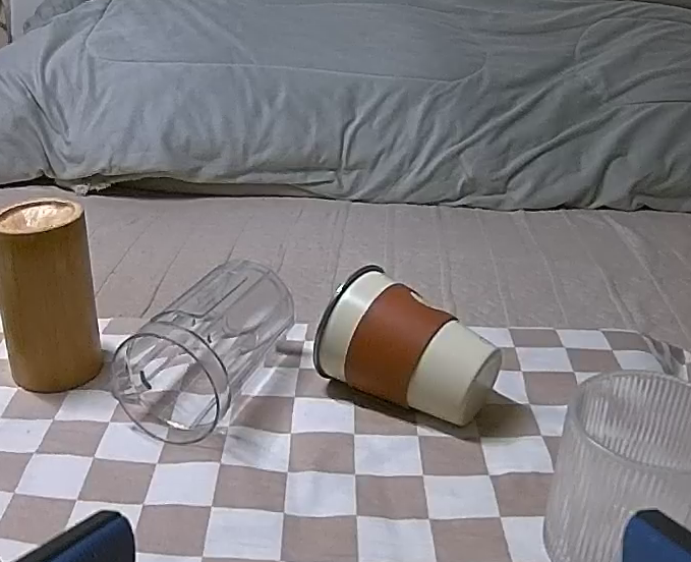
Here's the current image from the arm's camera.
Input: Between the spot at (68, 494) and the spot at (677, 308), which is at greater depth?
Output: the spot at (677, 308)
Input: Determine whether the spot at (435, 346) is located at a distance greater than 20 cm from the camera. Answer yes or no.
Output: yes
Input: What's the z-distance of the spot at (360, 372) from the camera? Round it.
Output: 48 cm
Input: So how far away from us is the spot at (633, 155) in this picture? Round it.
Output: 114 cm
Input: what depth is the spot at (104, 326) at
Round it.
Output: 59 cm
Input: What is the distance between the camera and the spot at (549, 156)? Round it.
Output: 114 cm
